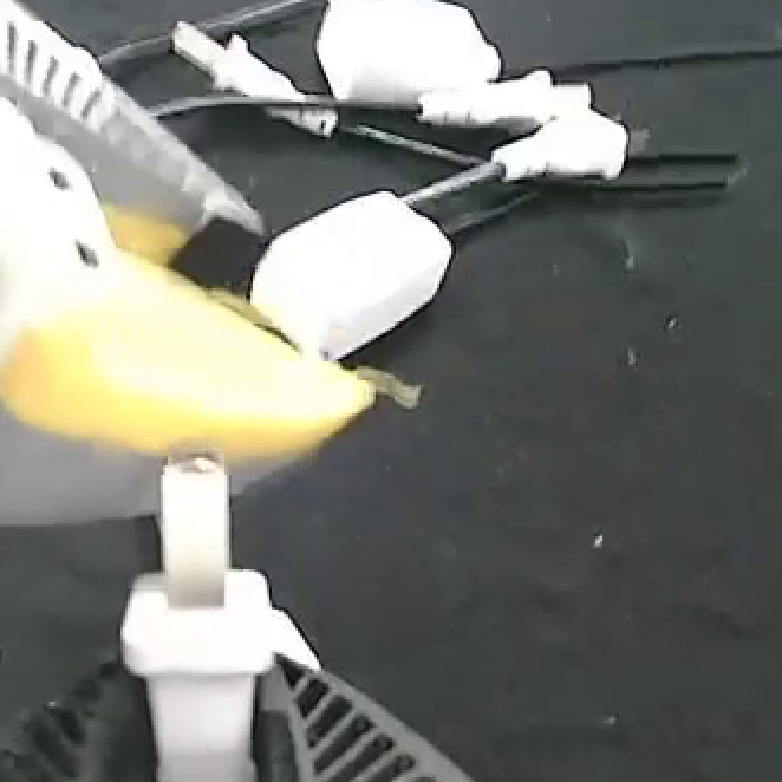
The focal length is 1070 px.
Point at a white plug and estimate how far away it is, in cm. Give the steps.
Pixel: (346, 275)
Opposite edges: (313, 217), (390, 328)
Apparent size = √((390 − 313)² + (328 − 217)²) = 135 px
Physical size ≈ 3.4 cm
Distance from the camera = focal length × physical size / apparent size = 1070 × 3.4 / 135 = 26.9 cm
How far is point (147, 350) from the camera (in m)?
0.09
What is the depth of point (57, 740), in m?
0.10
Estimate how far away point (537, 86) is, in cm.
32.2
